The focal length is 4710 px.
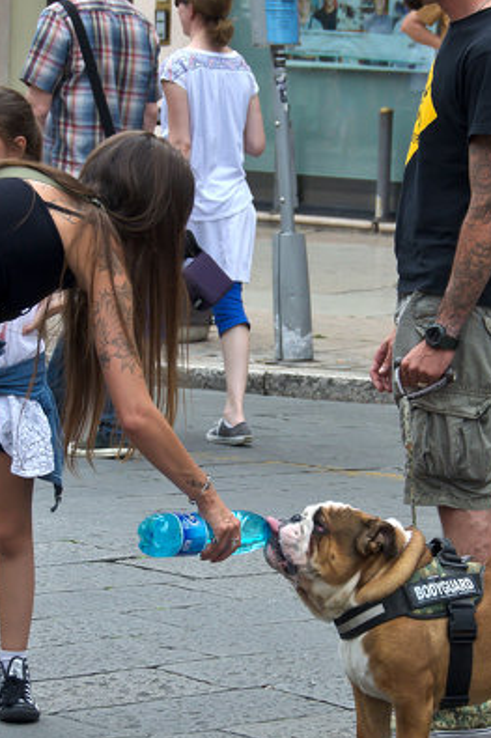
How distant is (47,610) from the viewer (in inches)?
525

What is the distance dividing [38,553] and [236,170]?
5821 mm

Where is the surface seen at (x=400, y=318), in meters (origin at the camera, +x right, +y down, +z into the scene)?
(0.37, -0.12, 11.29)

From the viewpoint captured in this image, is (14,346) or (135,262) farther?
(14,346)

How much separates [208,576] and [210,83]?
632 cm

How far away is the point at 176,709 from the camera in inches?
446

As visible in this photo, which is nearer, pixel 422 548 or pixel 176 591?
pixel 422 548

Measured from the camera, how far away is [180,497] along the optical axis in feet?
55.9

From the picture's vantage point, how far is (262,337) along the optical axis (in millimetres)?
25583

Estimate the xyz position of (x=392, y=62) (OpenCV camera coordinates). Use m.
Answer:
(1.14, -2.36, 36.33)

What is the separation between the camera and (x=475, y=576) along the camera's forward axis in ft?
32.9

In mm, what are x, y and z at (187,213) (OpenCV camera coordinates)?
(-118, -315, 9556)

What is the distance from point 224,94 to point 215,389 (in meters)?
2.97

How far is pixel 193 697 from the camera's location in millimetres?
11529

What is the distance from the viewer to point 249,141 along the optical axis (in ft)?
68.5

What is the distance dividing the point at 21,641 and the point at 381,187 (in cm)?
2505

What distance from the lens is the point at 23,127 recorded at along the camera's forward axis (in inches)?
432

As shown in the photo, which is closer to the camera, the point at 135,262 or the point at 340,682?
the point at 135,262

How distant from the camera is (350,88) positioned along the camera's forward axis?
121ft

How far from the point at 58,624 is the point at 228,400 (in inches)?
269

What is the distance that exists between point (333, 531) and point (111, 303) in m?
0.88

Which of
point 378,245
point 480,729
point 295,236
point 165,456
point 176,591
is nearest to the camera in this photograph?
point 165,456

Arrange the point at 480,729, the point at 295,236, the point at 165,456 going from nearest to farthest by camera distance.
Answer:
the point at 165,456, the point at 480,729, the point at 295,236
